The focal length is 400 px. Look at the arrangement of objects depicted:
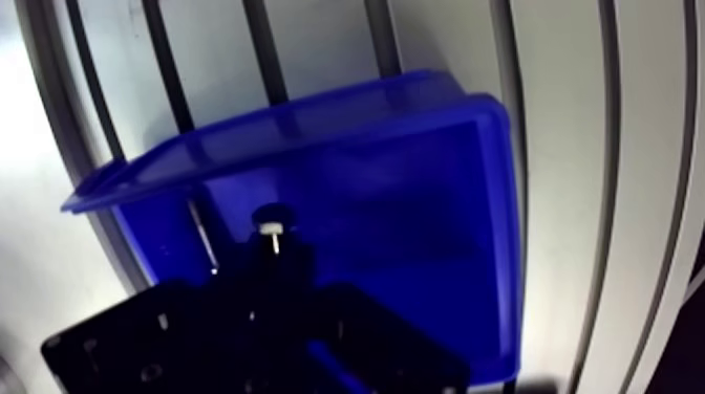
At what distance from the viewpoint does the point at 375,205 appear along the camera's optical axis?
18.5 centimetres

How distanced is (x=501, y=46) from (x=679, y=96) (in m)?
0.096

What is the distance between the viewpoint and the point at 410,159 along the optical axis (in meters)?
0.173

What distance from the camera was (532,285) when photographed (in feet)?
0.653

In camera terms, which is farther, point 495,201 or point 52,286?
point 52,286

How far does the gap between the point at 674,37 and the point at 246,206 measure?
0.739 ft

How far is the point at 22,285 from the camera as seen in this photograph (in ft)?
0.808

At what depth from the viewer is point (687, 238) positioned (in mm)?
173

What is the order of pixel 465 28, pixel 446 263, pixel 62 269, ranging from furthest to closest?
pixel 62 269 → pixel 446 263 → pixel 465 28

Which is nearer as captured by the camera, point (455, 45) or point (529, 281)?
point (455, 45)

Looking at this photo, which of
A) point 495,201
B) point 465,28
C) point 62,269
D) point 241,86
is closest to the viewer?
point 495,201

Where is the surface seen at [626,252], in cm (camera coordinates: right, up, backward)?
(15.4, -2.4, -18.2)

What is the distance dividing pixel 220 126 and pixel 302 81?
4.2 cm

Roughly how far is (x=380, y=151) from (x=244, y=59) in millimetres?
72

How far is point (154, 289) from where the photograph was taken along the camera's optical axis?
12.3 centimetres

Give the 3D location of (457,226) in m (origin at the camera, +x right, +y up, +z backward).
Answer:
(0.051, -0.009, -0.184)

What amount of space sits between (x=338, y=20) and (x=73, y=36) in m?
0.143

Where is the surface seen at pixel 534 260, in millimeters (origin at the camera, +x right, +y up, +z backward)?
(96, -27, -192)

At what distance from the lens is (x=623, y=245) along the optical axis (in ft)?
0.592

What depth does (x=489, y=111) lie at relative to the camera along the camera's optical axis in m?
0.088

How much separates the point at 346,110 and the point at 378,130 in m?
0.032

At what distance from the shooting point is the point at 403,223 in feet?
0.615

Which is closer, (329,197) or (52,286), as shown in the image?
(329,197)
